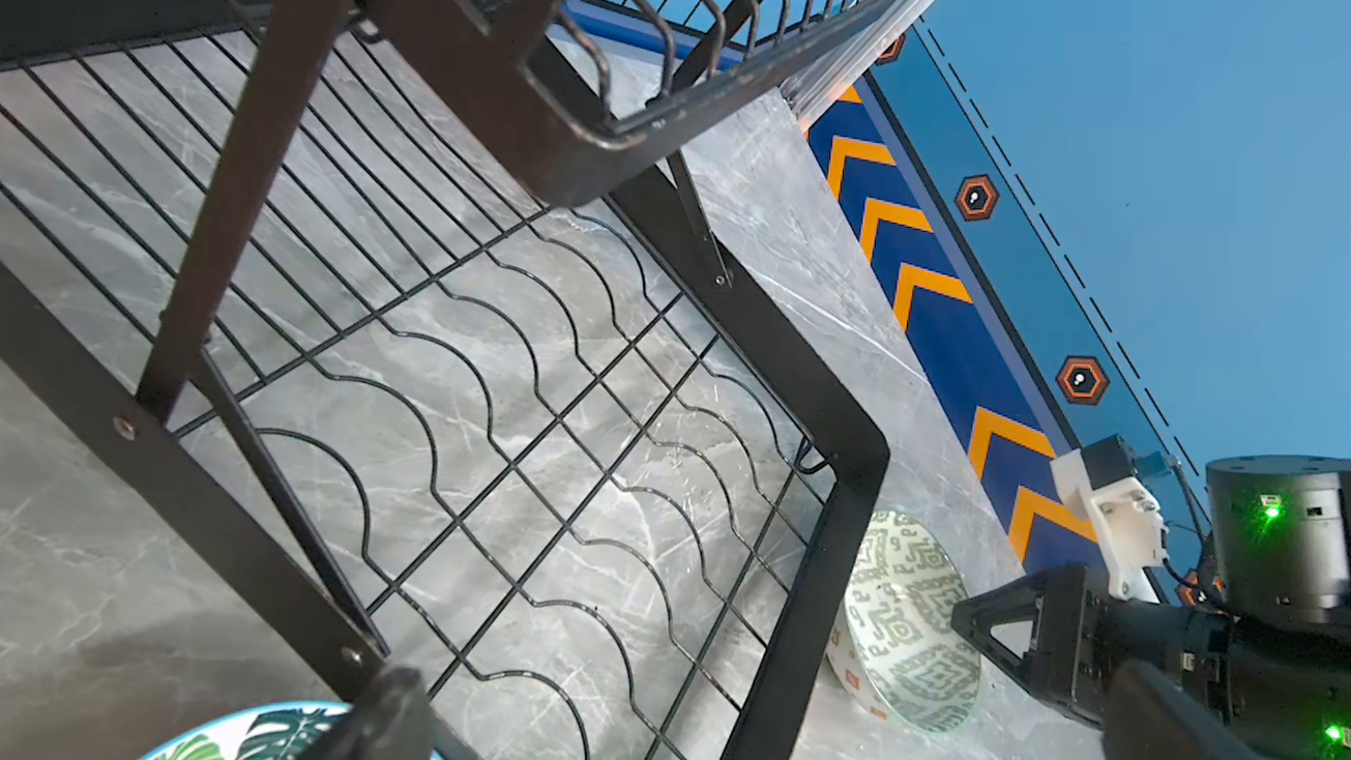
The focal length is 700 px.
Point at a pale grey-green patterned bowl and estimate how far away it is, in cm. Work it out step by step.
Position in the image: (899, 660)
Edge pixels: (884, 720), (943, 551)
Size in the image = √((943 - 884)² + (720 - 551)²) = 179 px
Physical size ≈ 10.6 cm
Depth = focal length · physical size / size in the image = 700 · 10.6 / 179 = 41.5 cm
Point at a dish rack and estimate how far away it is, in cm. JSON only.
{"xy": [264, 172], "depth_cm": 14.6}
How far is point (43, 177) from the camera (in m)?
0.275
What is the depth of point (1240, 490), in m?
0.309
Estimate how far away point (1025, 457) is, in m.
0.699
